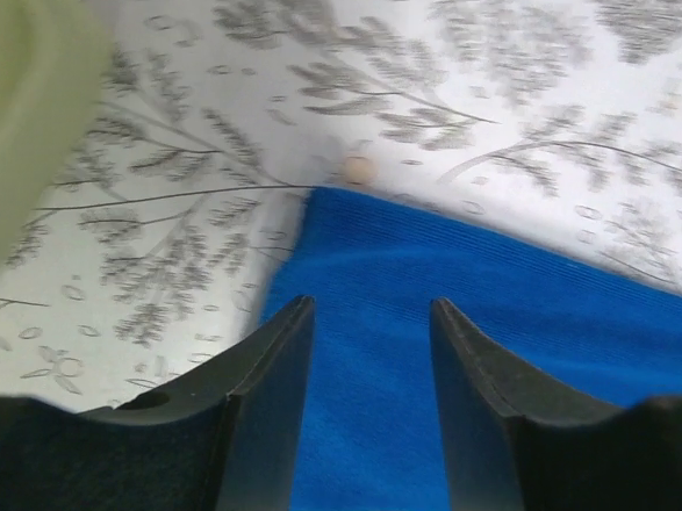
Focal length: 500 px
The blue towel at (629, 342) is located 16.0 centimetres from the end effector's fingertips.
